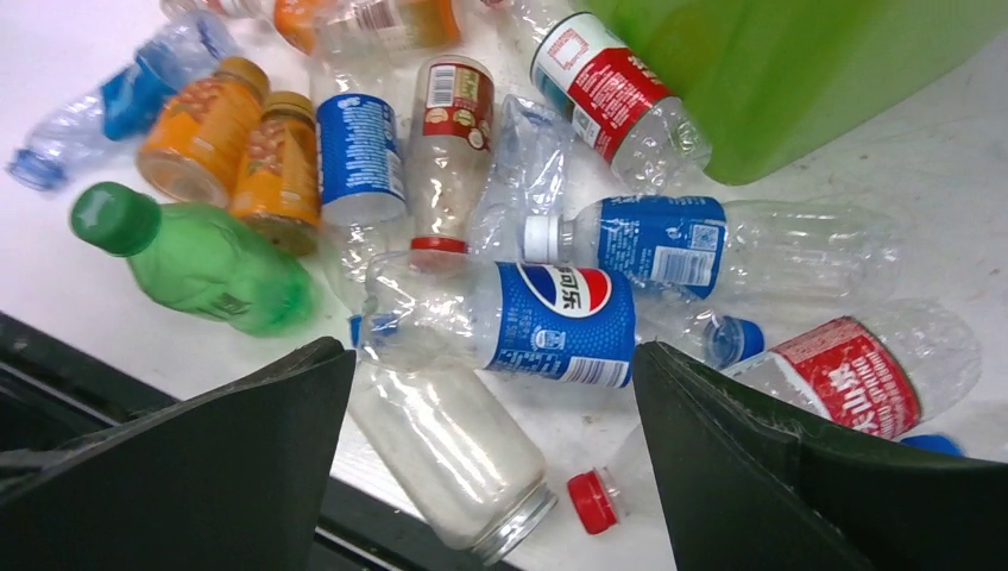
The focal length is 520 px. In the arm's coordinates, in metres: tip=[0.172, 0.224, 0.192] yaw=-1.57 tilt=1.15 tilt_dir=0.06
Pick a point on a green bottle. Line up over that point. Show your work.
Green bottle: pixel (208, 267)
Going straight down, the gripper lands at: (527, 393)
Offset right in the image: about -0.159 m
Offset up in the image: about 0.057 m
Image right, in the arm's axes = (cos(yaw), sin(yaw)) = (cos(-1.57), sin(-1.57)) = (0.001, -1.000)
Image up, in the arm's axes = (-sin(yaw), cos(yaw)) = (1.000, 0.001)
Move = offset right * image right + offset up * image up = -0.159 * (0.001, -1.000) + 0.057 * (1.000, 0.001) = (0.057, 0.159) m
Goal = tip + move = (0.172, 0.224) + (0.057, 0.159) = (0.229, 0.383) m
Length of the move = sqrt(0.057^2 + 0.159^2) = 0.169 m
Already lined up (within 0.02 m)? 0.169 >= 0.02, so no
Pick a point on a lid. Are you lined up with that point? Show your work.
Lid: pixel (113, 213)
Going straight down, the gripper lands at: (527, 393)
Offset right in the image: about -0.172 m
Offset up in the image: about 0.067 m
Image right, in the arm's axes = (cos(yaw), sin(yaw)) = (cos(-1.57), sin(-1.57)) = (0.001, -1.000)
Image up, in the arm's axes = (-sin(yaw), cos(yaw)) = (1.000, 0.001)
Move = offset right * image right + offset up * image up = -0.172 * (0.001, -1.000) + 0.067 * (1.000, 0.001) = (0.067, 0.172) m
Goal = tip + move = (0.172, 0.224) + (0.067, 0.172) = (0.239, 0.396) m
Length of the move = sqrt(0.067^2 + 0.172^2) = 0.185 m
Lined up (within 0.02 m)? 0.185 >= 0.02, so no
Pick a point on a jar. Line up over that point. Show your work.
Jar: pixel (275, 196)
Going straight down, the gripper lands at: (527, 393)
Offset right in the image: about -0.159 m
Offset up in the image: about 0.121 m
Image right, in the arm's axes = (cos(yaw), sin(yaw)) = (cos(-1.57), sin(-1.57)) = (0.001, -1.000)
Image up, in the arm's axes = (-sin(yaw), cos(yaw)) = (1.000, 0.001)
Move = offset right * image right + offset up * image up = -0.159 * (0.001, -1.000) + 0.121 * (1.000, 0.001) = (0.121, 0.159) m
Goal = tip + move = (0.172, 0.224) + (0.121, 0.159) = (0.293, 0.383) m
Length of the move = sqrt(0.121^2 + 0.159^2) = 0.200 m
Already lined up (within 0.02 m)? 0.200 >= 0.02, so no
